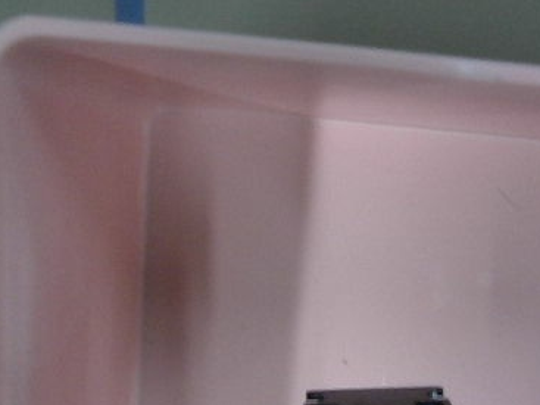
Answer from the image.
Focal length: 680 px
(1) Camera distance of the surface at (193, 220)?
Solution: 9.6 inches
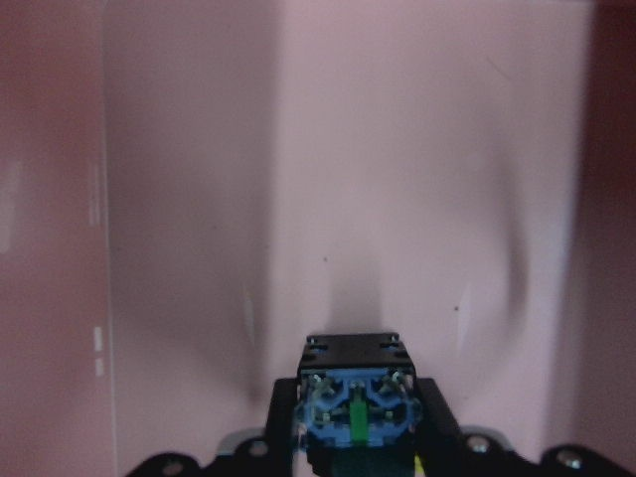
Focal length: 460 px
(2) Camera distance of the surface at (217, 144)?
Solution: 6.0 inches
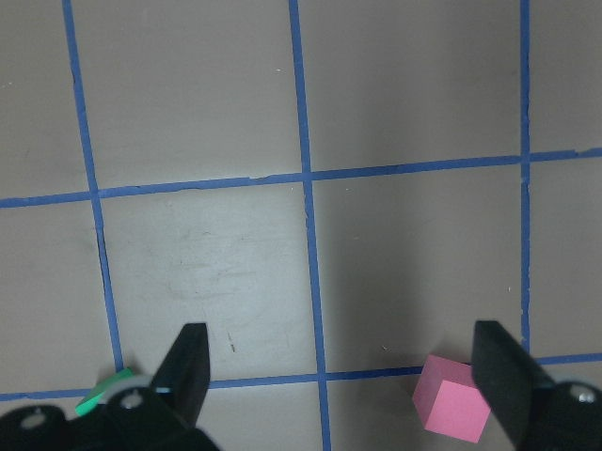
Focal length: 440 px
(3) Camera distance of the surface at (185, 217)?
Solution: 19.1 inches
